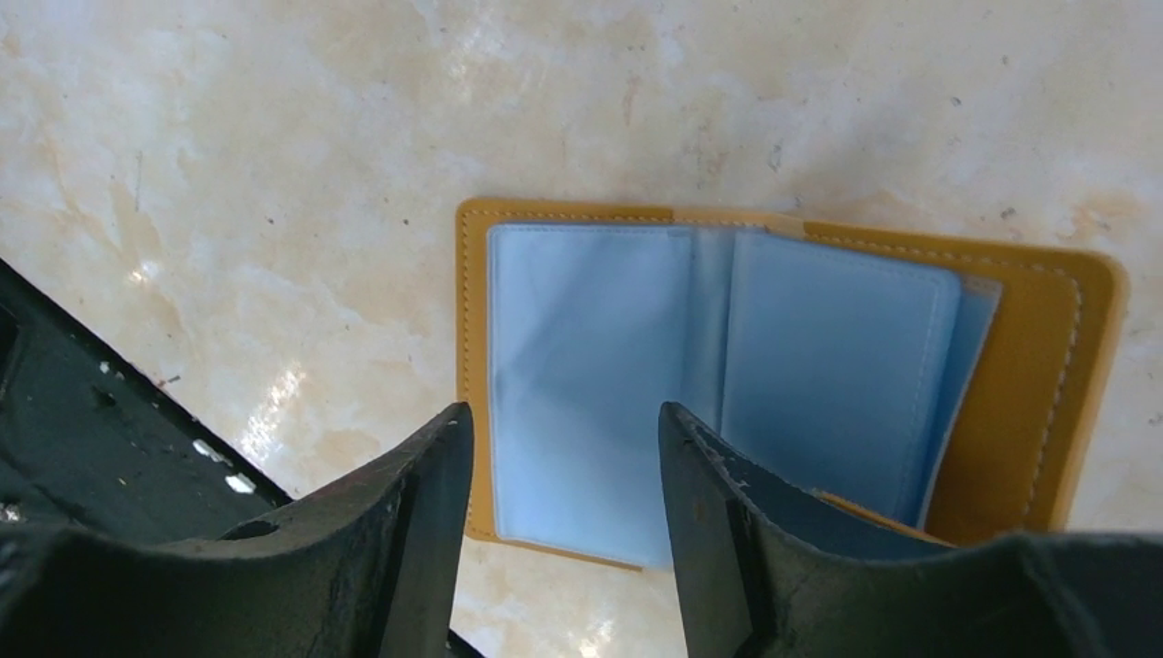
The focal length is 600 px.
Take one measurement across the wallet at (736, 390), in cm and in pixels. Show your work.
True size ≈ 15.9 cm
Edge pixels: (459, 378), (1096, 406)
Apparent size = √((1096 - 459)² + (406 - 378)²) = 638 px
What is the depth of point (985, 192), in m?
0.136
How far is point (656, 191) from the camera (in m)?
0.153
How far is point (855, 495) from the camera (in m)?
0.142
